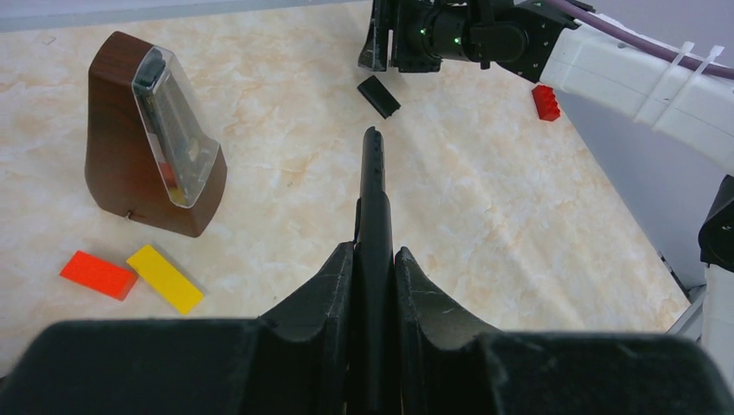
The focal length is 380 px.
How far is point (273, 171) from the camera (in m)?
0.451
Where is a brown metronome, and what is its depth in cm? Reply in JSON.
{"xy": [151, 138], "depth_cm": 26.2}
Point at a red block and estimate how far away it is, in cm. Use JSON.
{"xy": [98, 274], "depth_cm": 32.8}
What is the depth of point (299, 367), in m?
0.051
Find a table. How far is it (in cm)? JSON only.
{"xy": [485, 215], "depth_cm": 54.6}
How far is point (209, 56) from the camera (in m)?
0.477
